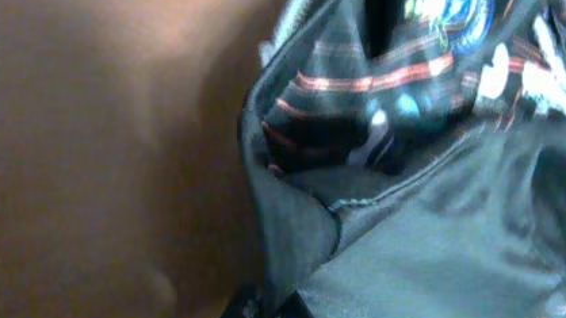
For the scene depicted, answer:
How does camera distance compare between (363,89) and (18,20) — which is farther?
(363,89)

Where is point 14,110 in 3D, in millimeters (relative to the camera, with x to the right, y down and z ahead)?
(-51, -9, 81)

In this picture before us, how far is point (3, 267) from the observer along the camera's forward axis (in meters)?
0.078

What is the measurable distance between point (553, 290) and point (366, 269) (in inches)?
3.72

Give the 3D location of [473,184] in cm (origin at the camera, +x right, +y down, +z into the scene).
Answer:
(6.6, 0.9, 15.5)

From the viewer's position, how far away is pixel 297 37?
0.118 meters

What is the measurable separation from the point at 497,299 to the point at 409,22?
0.332 feet

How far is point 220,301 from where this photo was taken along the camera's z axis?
101mm

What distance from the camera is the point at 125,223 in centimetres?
8.9

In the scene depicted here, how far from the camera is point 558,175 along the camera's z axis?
184mm

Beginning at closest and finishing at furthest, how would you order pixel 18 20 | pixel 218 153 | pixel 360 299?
pixel 18 20
pixel 218 153
pixel 360 299

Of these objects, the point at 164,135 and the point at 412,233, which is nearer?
the point at 164,135

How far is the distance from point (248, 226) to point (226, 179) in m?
0.013

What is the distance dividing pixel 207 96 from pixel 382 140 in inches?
2.43

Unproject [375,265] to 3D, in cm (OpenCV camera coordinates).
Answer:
(2.7, 3.1, 13.1)

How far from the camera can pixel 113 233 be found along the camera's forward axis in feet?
0.286

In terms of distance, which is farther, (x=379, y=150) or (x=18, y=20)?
(x=379, y=150)

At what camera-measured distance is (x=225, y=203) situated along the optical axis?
105 millimetres

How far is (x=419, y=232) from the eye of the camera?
140mm

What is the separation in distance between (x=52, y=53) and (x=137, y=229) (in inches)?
1.55

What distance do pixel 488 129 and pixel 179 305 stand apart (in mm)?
127

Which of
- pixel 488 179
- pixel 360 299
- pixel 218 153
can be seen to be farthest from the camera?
pixel 488 179

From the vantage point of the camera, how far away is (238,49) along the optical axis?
108 mm
